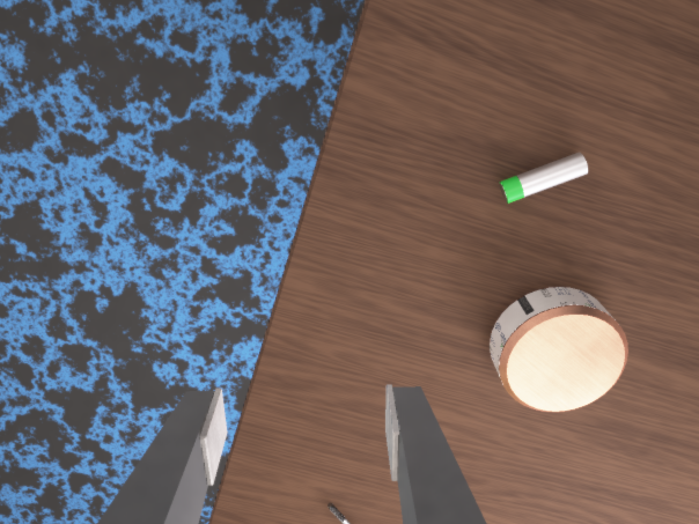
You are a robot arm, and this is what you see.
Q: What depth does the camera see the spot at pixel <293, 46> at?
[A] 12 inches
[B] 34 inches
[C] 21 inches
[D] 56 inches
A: [B] 34 inches
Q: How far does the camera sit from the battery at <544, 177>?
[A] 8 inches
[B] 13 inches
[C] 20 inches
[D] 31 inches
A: [B] 13 inches
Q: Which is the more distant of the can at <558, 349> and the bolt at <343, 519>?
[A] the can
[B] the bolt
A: [B] the bolt
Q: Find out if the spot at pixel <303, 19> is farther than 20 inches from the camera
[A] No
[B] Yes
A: [B] Yes
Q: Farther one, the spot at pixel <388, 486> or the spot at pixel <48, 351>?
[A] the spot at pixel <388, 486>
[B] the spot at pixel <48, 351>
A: [B] the spot at pixel <48, 351>
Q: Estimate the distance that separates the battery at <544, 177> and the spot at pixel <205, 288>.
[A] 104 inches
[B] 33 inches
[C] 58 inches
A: [B] 33 inches
